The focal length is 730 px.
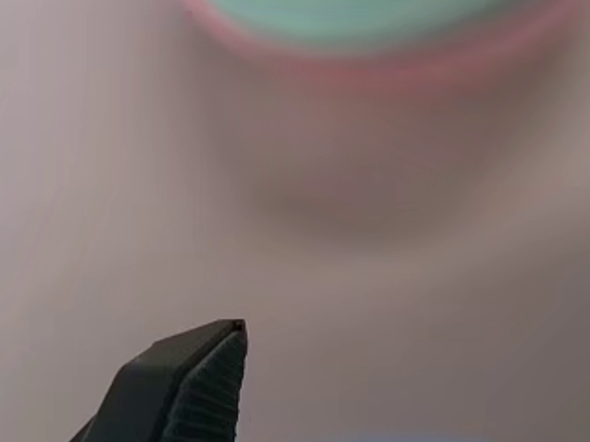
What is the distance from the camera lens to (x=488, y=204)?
0.194 metres

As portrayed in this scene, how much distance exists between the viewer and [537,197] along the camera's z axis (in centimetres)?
19.0

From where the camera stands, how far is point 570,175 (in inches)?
7.41

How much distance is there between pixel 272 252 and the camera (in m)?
0.212

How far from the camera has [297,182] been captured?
8.47 inches

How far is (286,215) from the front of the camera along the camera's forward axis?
0.214 meters

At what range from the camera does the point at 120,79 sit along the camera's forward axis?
0.818 feet

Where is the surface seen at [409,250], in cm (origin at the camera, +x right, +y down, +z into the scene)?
(3.2, 0.8, 19.8)

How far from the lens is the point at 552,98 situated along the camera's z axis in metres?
0.195

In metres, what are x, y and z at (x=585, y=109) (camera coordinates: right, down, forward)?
(0.078, -0.030, 0.191)

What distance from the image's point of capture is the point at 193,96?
0.773 ft
